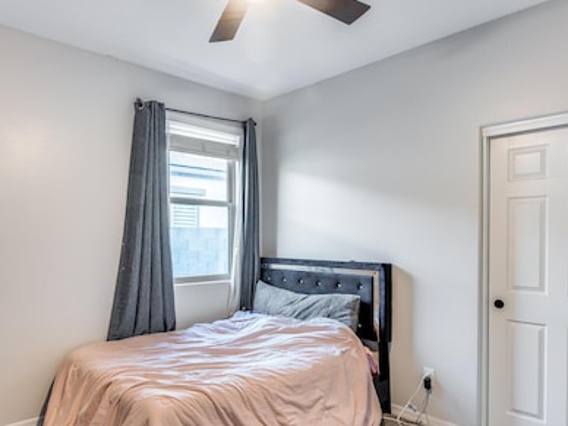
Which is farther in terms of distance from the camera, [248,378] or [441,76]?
[441,76]

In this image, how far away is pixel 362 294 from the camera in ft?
11.1

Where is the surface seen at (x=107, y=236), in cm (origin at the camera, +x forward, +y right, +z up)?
(322, -130, -17)

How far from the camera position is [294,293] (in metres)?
3.75

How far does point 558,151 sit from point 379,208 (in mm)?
1152

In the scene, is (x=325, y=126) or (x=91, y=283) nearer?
(x=91, y=283)

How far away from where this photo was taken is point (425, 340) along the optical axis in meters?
3.16

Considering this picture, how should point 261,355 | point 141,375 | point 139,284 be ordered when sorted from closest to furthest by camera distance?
point 141,375, point 261,355, point 139,284

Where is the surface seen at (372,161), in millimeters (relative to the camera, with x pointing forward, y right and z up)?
(3540, 659, 379)

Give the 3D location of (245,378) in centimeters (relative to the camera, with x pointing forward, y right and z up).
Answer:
(235, -21, -88)

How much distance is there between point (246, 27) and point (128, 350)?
87.3 inches

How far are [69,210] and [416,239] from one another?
7.94 ft

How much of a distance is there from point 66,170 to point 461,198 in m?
2.65

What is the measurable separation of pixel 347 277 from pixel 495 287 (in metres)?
1.01

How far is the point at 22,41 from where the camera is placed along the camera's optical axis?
2865 mm

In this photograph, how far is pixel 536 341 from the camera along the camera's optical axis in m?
2.80

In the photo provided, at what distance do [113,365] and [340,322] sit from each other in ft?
5.16

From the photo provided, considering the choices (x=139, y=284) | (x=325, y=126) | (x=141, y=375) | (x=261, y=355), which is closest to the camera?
(x=141, y=375)

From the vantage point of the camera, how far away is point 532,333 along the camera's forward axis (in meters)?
2.82

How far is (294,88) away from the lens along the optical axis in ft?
13.5

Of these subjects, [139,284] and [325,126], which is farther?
[325,126]

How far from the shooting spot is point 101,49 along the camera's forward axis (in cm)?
317

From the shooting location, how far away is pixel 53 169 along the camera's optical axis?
2.96 meters
